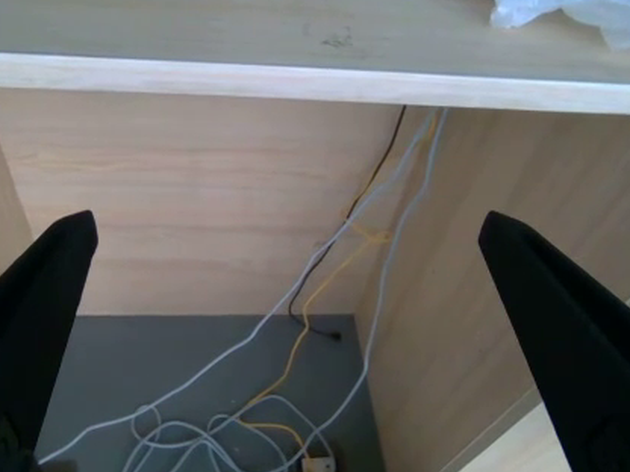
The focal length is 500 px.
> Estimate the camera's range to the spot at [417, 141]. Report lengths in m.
It's roughly 0.900 m from the lens.
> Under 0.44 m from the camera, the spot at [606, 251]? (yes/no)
no
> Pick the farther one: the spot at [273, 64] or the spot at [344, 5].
It would be the spot at [344, 5].
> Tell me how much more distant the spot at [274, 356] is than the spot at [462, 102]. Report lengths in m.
It's 0.912 m farther away.
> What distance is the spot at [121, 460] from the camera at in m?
About 0.999 m from the camera.
